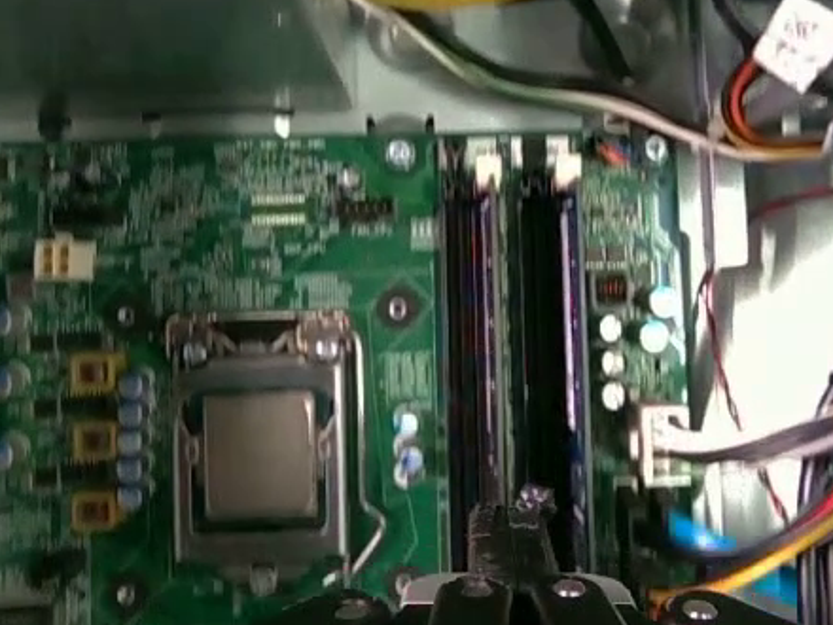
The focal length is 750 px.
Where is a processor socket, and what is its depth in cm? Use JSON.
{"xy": [260, 449], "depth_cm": 20.1}
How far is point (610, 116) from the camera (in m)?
0.214
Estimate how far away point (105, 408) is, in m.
0.204
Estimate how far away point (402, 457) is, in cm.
20.6
